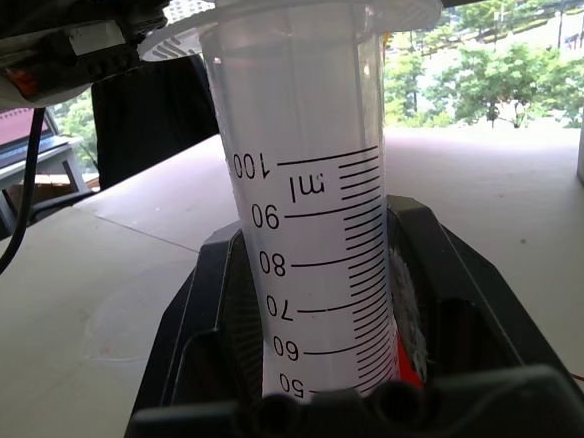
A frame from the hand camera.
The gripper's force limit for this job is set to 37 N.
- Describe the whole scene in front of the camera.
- A clear plastic container with black volume markings is held upright between dark gripper fingers, with its printed numbers appearing upside down. Behind it is a pale tabletop, with a dark object and part of a laptop off to the left. Green trees can be seen in the bright background.
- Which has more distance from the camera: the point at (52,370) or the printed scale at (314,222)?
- The point at (52,370).
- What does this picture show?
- It shows a close view of a clear, graduated plastic container between black gripper fingers, above a pale table.
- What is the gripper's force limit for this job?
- The gripper's force limit is 37 N.
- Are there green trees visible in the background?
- Yes, green trees are visible in the background.
